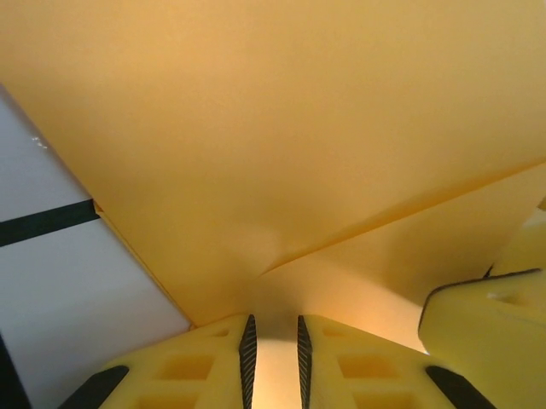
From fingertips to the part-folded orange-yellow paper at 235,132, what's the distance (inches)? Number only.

2.2

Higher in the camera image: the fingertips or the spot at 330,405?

the fingertips

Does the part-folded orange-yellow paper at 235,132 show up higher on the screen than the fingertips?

yes

